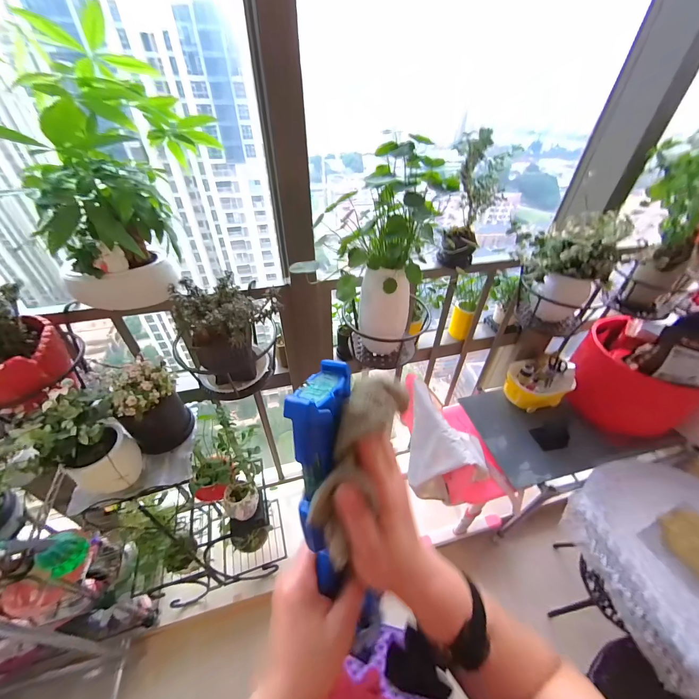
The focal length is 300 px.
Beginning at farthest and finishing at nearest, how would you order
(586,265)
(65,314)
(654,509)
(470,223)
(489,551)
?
(489,551)
(654,509)
(470,223)
(586,265)
(65,314)

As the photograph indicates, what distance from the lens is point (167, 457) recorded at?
2.350ft

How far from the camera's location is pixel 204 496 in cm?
93.4

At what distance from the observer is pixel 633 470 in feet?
3.287

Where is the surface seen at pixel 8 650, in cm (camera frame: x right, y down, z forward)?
(-107.6, 94.9, 94.6)

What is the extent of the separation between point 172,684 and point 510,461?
186.3 centimetres

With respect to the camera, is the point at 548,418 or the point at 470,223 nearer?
the point at 470,223

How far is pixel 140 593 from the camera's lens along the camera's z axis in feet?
3.318

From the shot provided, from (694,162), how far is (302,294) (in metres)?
1.026

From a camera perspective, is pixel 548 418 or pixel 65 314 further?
pixel 548 418

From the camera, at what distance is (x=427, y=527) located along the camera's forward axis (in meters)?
1.296

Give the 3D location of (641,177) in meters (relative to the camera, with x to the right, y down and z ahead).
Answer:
(0.797, -0.470, 0.818)

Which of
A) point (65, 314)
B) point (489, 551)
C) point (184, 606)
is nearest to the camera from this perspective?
point (65, 314)

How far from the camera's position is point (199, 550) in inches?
38.24

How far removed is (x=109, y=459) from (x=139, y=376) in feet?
0.538

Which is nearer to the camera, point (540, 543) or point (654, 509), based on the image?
point (654, 509)

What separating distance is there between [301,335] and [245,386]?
0.761 ft

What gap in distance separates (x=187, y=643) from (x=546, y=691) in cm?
148.3

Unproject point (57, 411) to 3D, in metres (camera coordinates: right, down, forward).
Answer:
(-0.512, 0.109, 0.526)

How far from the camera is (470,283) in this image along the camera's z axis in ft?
3.380

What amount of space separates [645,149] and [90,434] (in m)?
1.422

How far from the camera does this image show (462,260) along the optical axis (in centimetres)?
88.6

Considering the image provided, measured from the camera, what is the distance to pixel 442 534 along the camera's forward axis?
1.292m
